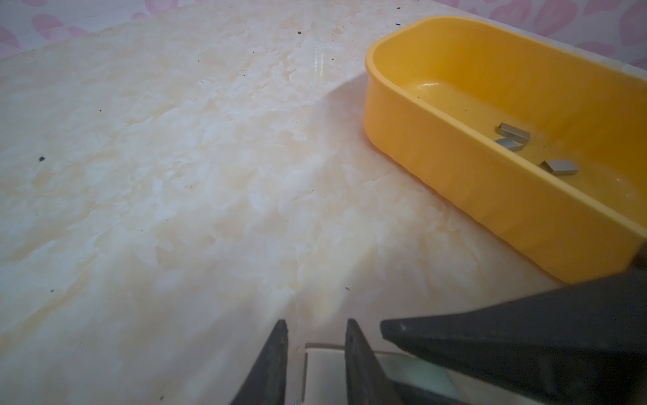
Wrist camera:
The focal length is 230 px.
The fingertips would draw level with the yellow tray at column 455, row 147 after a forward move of 0.085 m.
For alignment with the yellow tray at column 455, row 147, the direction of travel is right.
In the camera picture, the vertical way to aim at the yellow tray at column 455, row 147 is up.
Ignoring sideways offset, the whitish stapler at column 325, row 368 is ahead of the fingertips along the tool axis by 0.011 m.
